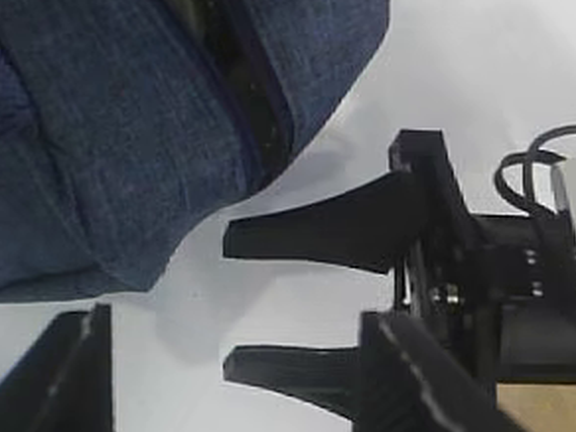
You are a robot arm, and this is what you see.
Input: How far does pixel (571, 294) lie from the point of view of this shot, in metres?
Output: 0.307 m
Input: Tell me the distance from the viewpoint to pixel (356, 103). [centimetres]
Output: 48.2 cm
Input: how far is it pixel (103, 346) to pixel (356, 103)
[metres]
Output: 0.381 m
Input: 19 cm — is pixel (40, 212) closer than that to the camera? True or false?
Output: false
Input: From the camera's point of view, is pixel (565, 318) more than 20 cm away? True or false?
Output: true
